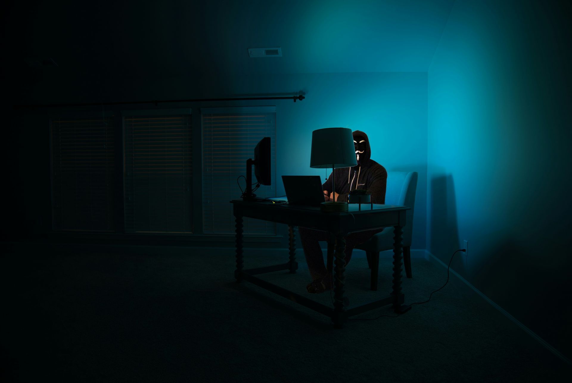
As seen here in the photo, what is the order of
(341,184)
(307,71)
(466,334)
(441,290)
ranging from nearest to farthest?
(466,334) → (441,290) → (341,184) → (307,71)

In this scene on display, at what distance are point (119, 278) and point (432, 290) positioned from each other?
2856 mm

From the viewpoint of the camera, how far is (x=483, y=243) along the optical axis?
2.29 m

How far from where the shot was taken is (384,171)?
2881mm

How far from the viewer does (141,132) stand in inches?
166

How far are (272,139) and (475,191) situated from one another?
2.33 meters

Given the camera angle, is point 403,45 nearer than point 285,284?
No

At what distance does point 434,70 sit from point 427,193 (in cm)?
138

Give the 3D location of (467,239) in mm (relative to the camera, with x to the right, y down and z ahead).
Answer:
(1467, 389, 2543)

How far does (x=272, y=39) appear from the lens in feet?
11.1

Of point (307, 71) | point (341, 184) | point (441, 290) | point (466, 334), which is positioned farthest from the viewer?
point (307, 71)

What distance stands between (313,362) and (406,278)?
1.74 metres

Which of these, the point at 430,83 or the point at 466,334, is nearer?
the point at 466,334

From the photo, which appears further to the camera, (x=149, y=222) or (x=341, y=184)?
(x=149, y=222)

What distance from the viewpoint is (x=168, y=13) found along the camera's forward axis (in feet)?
10.3

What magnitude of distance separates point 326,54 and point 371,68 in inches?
23.0

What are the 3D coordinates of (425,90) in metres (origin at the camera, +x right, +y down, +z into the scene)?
(1.65, -1.19, 3.73)

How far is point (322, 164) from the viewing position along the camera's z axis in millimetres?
2336

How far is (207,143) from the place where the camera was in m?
4.09

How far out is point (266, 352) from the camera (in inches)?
67.1

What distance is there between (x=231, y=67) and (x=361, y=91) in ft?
5.31

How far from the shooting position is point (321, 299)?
243 cm

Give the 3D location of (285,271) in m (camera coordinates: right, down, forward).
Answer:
(0.00, 0.83, 3.28)
